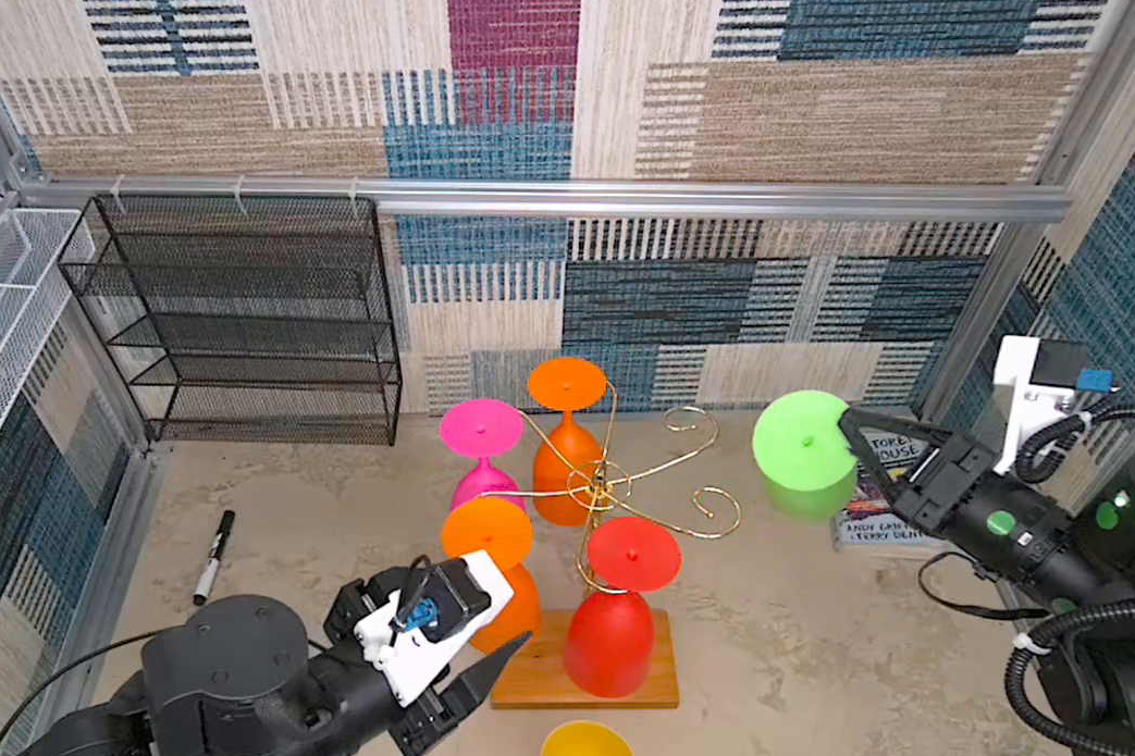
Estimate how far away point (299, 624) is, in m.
0.38
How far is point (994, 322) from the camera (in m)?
1.11
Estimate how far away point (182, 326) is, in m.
1.13
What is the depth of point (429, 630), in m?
0.41
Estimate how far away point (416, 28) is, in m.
0.84
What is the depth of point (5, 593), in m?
0.94
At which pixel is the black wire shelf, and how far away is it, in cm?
(223, 319), 112.9 cm
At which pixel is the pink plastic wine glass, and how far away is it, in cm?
(483, 430), 75.4 cm
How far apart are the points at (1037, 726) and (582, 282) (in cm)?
79.6
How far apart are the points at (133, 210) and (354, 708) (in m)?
0.76
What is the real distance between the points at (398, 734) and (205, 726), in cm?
14.8
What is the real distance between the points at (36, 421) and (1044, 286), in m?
1.25
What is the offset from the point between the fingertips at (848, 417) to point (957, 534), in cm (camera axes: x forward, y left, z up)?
-5.9, -4.6, -8.2
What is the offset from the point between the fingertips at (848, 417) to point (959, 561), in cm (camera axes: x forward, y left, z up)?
-4.5, -5.6, -10.1
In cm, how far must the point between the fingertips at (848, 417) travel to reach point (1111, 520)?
18.2
